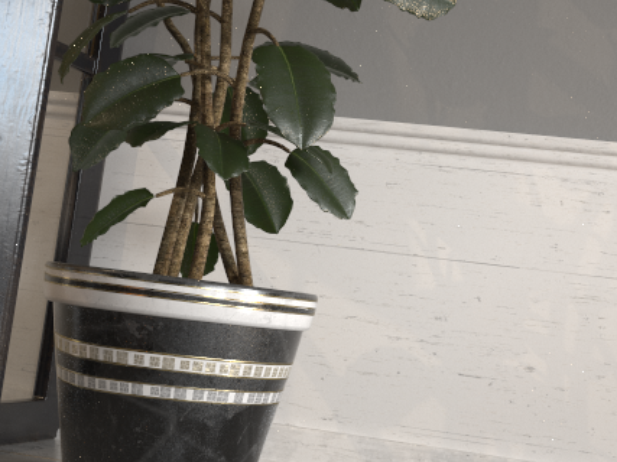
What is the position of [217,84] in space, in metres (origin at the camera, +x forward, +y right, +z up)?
(1.79, -0.12, 0.20)

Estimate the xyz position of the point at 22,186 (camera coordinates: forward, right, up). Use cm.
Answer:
(124, -27, 4)

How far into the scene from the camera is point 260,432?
5.48ft

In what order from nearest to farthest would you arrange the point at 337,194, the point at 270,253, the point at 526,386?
1. the point at 337,194
2. the point at 526,386
3. the point at 270,253

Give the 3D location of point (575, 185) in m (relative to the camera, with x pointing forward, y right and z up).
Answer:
(2.03, 0.43, 0.07)

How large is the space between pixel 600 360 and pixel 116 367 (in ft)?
2.63

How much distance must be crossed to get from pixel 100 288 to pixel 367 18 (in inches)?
31.9

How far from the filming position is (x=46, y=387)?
2199 millimetres

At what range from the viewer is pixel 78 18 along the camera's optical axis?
217 centimetres

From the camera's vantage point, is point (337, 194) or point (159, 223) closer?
point (337, 194)

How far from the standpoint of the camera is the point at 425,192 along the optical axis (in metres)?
2.11

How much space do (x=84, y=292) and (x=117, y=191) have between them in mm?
709

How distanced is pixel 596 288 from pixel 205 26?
0.76 m

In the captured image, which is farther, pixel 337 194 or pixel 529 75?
pixel 529 75

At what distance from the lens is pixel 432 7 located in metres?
1.65

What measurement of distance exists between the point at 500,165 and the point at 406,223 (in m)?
0.18

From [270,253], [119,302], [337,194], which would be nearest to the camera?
[119,302]

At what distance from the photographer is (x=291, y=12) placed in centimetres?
221

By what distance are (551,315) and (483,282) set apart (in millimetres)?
123

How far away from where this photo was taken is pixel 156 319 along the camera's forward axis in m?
1.57

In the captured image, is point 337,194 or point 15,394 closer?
point 337,194

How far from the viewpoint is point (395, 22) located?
84.7 inches

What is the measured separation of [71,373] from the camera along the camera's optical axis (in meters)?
1.63
